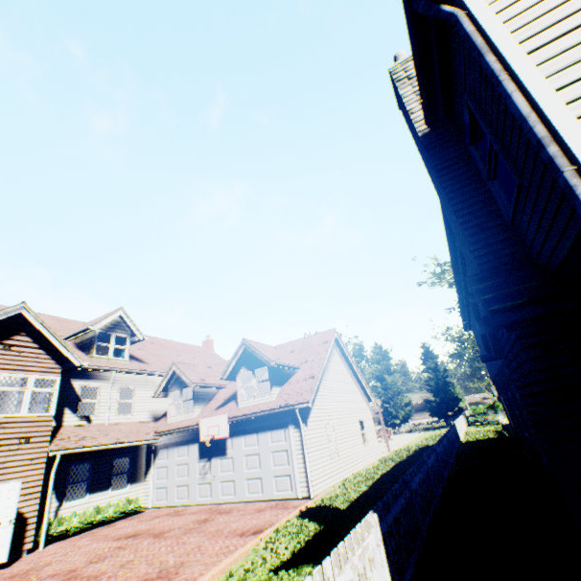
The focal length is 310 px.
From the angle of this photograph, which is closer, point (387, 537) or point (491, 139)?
point (491, 139)

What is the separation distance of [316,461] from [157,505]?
9086 millimetres

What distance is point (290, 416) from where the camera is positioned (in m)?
13.4

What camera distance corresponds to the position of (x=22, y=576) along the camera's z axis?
8.81 meters

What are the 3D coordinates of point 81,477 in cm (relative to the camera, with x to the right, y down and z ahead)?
(-1291, 1158, 1907)

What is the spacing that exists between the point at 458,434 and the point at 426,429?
23.4 m

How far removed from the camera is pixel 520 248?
4067 mm

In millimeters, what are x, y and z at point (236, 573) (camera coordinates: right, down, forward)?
(-1193, 6274, 6767)

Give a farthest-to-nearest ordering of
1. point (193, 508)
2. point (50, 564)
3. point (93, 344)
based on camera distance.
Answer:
1. point (93, 344)
2. point (193, 508)
3. point (50, 564)

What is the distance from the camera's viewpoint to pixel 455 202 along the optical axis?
4.69 m

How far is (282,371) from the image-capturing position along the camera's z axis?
15.7 meters

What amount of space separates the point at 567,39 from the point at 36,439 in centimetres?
1762

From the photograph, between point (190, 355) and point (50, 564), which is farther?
point (190, 355)

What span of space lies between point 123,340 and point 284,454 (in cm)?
1224

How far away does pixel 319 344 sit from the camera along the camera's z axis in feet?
58.5

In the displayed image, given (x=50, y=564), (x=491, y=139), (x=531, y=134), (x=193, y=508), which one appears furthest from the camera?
(x=193, y=508)

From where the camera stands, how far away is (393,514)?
193 inches

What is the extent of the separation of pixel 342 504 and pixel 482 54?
11.5 m

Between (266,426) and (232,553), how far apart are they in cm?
618

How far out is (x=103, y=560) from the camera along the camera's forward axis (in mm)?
8990

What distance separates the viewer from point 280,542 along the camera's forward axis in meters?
7.79

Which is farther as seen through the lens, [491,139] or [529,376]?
[491,139]

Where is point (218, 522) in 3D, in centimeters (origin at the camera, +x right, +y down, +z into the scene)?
(-258, 830, 1097)
